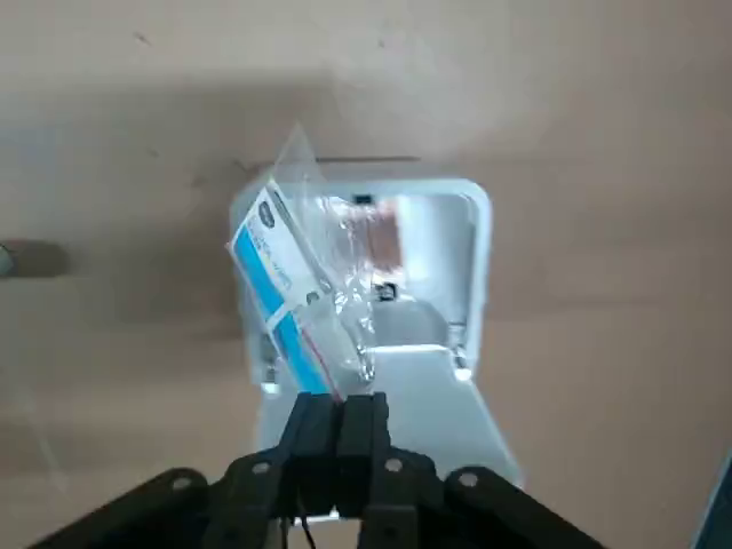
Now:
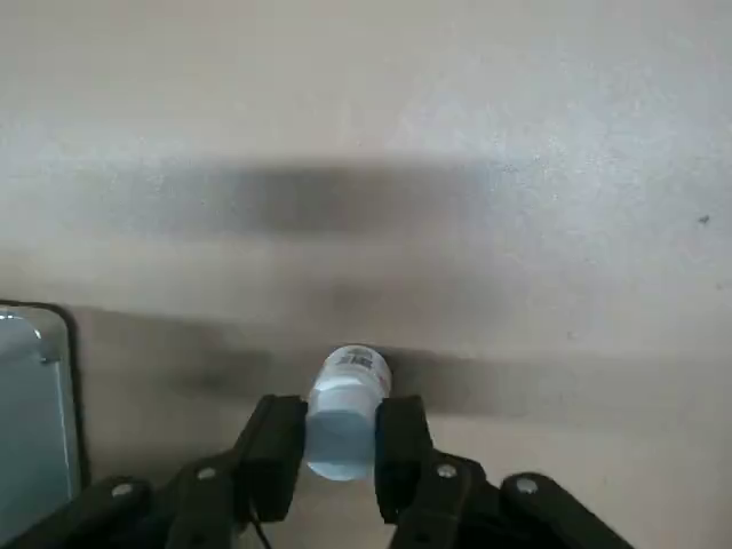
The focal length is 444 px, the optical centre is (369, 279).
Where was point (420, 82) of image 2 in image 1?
out of view
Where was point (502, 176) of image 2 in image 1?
[42, 141]
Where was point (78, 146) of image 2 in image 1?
out of view
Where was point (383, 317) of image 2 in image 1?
[2, 225]
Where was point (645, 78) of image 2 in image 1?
[101, 85]
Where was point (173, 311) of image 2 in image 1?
out of view
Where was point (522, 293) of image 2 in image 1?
[77, 204]
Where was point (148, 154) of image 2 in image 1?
out of view
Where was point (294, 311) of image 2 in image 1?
out of view
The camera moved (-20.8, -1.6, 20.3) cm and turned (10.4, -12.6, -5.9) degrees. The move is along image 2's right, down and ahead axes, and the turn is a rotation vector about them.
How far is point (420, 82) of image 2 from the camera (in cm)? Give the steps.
Match in image 1: out of view, so can't triangulate
Estimated depth ~ 17.4 cm
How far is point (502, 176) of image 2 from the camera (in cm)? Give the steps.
Match in image 1: (42, 141)
Lens distortion: small
With the camera's turn undone = (42, 141) rotated by (-10.4, 12.6, 5.9) degrees = (192, 213)
Shift in x = 192 - 502 = -310 px
Pixels from centre = 192 - 369 = -177 px
Depth = (focal length * move right - pixels from centre * move ahead) / shift = (444 * (-20.8) - (-177) * 20.3) / (-310) = (-9235.2 - (-3593.1)) / (-310) = -5642.1 / (-310) = 18.2 cm
